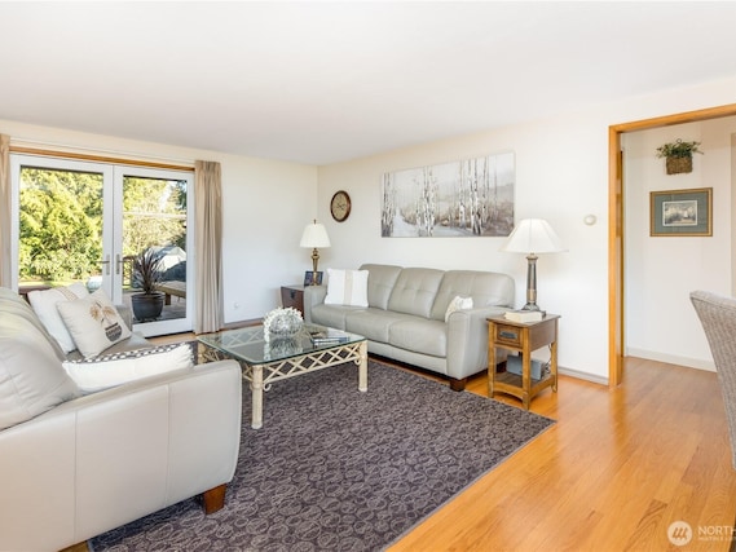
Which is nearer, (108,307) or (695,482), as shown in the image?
(695,482)

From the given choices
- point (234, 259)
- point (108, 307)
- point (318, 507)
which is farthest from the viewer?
point (234, 259)

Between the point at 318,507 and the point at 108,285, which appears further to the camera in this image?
the point at 108,285

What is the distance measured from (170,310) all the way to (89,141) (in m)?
2.05

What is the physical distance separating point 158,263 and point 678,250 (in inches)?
219

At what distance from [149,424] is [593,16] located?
266cm

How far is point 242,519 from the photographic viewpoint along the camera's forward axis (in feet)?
5.62

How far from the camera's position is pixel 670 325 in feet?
12.7

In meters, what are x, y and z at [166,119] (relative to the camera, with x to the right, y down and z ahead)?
(-1.86, -1.44, 3.80)

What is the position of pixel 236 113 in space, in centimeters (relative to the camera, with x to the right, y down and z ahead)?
(-115, -142, 360)

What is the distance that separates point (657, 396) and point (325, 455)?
8.43 feet

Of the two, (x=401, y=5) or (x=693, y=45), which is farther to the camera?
(x=693, y=45)

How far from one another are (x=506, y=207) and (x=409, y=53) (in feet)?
6.53

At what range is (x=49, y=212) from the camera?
4.23m

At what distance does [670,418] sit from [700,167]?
240 cm

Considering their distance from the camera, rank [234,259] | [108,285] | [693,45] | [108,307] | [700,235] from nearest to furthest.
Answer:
[693,45]
[108,307]
[700,235]
[108,285]
[234,259]

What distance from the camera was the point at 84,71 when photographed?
8.97ft

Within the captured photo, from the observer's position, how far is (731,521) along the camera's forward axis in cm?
167

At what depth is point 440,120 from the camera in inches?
149

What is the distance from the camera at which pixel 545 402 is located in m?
2.98

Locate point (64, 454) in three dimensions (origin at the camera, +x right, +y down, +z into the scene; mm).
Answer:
(-962, 566, 1309)

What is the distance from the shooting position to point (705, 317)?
4.12 ft

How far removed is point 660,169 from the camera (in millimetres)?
3903
